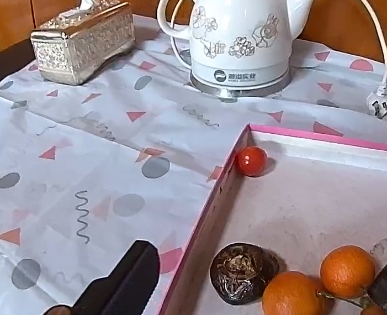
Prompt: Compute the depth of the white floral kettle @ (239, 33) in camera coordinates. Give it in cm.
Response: Estimated at 40.9 cm.

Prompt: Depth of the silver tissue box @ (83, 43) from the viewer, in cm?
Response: I'd say 52.4 cm.

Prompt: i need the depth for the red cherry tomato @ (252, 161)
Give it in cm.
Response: Around 31.8 cm.

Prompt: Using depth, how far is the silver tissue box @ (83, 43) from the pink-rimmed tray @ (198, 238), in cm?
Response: I'd say 41.2 cm.

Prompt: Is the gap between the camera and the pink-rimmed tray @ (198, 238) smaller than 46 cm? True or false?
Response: true

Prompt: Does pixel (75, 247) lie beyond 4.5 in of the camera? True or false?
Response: true

